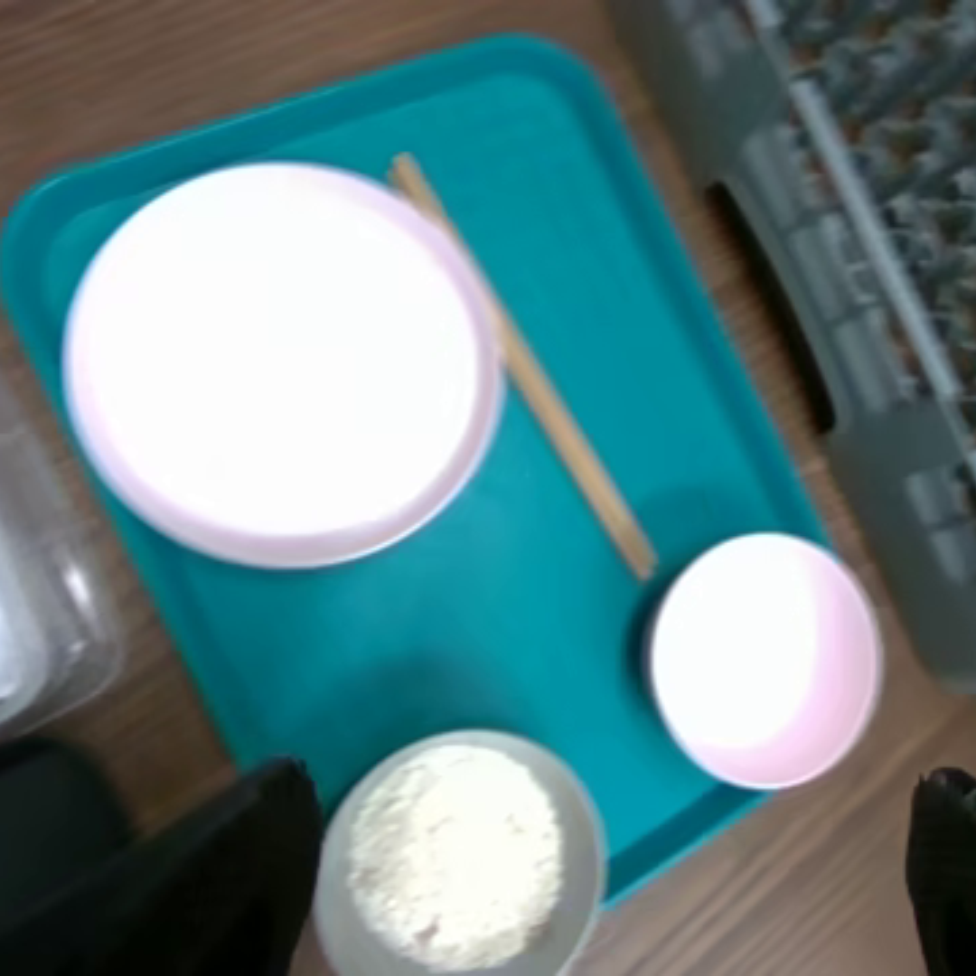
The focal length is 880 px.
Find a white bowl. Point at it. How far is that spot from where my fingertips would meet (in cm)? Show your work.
Where the fingertips would meet: pixel (610, 803), depth ≈ 9.5 cm
White bowl: pixel (280, 356), depth ≈ 41.4 cm
Ahead = object depth - fingertip depth = 41.4 - 9.5 = 31.9 cm
Right of the fingertips ≈ -15.9 cm
Down from the fingertips ≈ -9.7 cm
Straight-line distance = sqrt(ahead^2 + right^2 + down^2) = sqrt(31.9^2 + (-15.9)^2 + (-9.7)^2) = 36.9 cm
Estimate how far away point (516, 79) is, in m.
0.468
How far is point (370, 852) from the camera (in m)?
0.392
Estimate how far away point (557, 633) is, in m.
0.440
